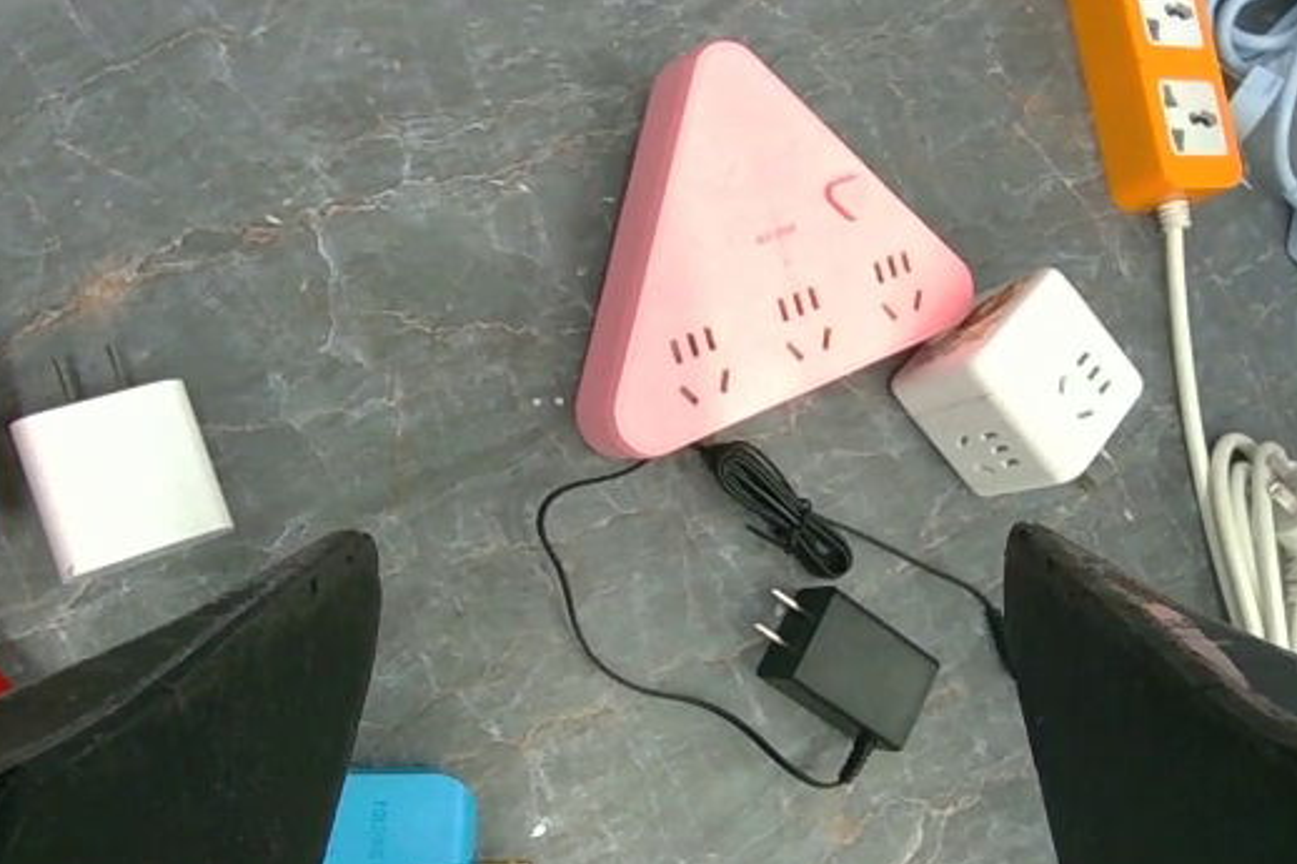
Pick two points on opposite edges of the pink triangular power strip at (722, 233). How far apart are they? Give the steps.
True size ≈ 11.0 cm
Endpoints: (656, 84), (795, 397)
Size in pixels = √((795 − 656)² + (397 − 84)²) = 342 px
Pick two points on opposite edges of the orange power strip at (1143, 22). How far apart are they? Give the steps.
True size ≈ 5.6 cm
Endpoints: (1077, 37), (1204, 9)
Size in pixels = √((1204 − 1077)² + (37 − 9)²) = 130 px
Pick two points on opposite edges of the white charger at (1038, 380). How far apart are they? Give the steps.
True size ≈ 7.1 cm
Endpoints: (945, 455), (1103, 329)
Size in pixels = √((1103 − 945)² + (455 − 329)²) = 202 px
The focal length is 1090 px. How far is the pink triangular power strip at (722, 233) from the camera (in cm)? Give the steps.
Depth = focal length × true size / size in pixels = 1090 × 11.0 / 342 = 35.1 cm
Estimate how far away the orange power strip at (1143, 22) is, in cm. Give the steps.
Depth = focal length × true size / size in pixels = 1090 × 5.6 / 130 = 47.0 cm
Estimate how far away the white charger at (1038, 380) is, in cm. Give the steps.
Depth = focal length × true size / size in pixels = 1090 × 7.1 / 202 = 38.3 cm
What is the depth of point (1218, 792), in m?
0.088
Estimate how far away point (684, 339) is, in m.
0.335
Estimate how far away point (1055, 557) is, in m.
0.129
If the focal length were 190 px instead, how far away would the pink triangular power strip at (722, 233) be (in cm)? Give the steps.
Depth = focal length × true size / size in pixels = 190 × 11.0 / 342 = 6.1 cm
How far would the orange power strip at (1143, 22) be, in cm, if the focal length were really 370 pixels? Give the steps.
Depth = focal length × true size / size in pixels = 370 × 5.6 / 130 = 15.9 cm
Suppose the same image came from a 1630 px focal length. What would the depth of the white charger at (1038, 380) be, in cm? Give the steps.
Depth = focal length × true size / size in pixels = 1630 × 7.1 / 202 = 57.3 cm
